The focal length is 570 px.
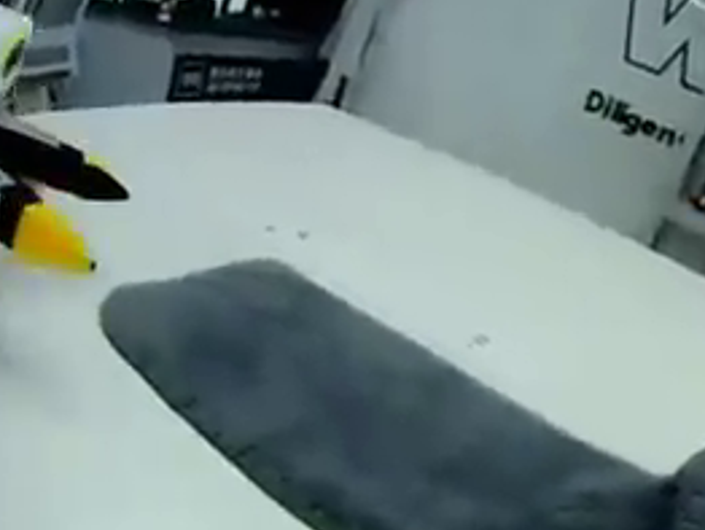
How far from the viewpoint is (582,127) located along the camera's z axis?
2463 millimetres

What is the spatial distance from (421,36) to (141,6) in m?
1.42

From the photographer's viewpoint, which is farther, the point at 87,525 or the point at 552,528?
the point at 552,528

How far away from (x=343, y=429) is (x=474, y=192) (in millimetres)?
626

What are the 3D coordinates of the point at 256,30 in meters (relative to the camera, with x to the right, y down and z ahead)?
(-0.536, -1.125, 2.620)

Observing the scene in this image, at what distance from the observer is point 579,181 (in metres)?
2.51

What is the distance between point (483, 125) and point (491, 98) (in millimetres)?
140

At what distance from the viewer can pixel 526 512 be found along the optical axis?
26.7cm

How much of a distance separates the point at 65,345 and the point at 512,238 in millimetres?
565

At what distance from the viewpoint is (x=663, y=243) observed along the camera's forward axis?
224.7 centimetres

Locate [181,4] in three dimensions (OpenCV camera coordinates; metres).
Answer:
(-0.875, -1.181, 2.377)

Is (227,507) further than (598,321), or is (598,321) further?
(598,321)

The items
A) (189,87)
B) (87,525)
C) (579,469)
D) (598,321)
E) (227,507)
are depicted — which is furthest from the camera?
(189,87)

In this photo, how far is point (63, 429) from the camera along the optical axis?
26.5cm

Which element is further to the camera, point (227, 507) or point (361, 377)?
point (361, 377)

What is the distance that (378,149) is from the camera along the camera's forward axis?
38.03 inches

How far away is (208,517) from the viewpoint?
242 millimetres

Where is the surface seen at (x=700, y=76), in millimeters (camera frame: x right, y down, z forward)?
(1474, -899, 2101)

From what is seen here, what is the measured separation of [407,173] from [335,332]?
20.53 inches

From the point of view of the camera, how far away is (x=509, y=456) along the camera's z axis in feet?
1.01

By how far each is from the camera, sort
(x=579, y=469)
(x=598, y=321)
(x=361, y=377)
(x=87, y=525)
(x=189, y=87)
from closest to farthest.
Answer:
(x=87, y=525), (x=579, y=469), (x=361, y=377), (x=598, y=321), (x=189, y=87)

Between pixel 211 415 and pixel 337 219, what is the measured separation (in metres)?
0.35

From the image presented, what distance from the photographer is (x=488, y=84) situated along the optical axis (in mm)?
2640
